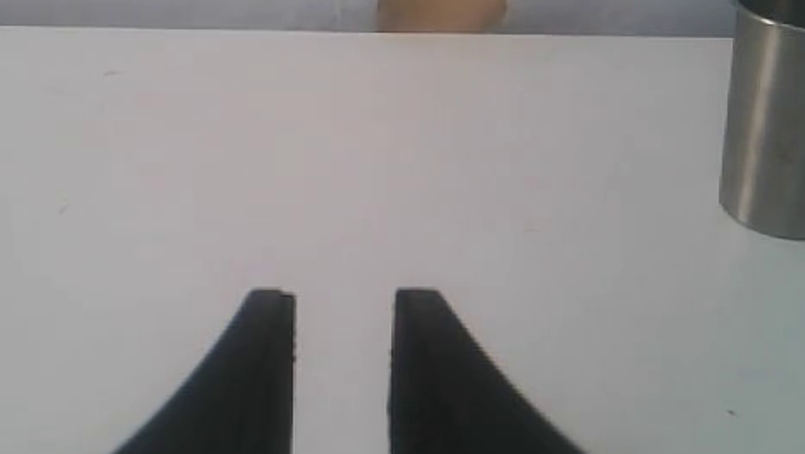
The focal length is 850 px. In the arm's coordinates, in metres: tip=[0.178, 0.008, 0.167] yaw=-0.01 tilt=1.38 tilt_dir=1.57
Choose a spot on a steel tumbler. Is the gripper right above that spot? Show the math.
Steel tumbler: at (795, 104)
Spot straight below the gripper: below the image
Error right in the image ~ 0.221 m
Error up in the image ~ 0.270 m
Image right, in the arm's axes = (cos(yaw), sin(yaw)) = (cos(-0.01), sin(-0.01)) = (1.000, -0.010)
Image up, in the arm's axes = (-sin(yaw), cos(yaw)) = (0.010, 1.000)
Move = error right * image right + error up * image up = 0.221 * (1.000, -0.010) + 0.270 * (0.010, 1.000) = (0.224, 0.268) m
Target = tip + move = (0.178, 0.008) + (0.224, 0.268) = (0.402, 0.276) m
Length of the move = sqrt(0.224**2 + 0.268**2) = 0.349 m
Lined up (within 0.02 m)? 0.349 >= 0.02, so no
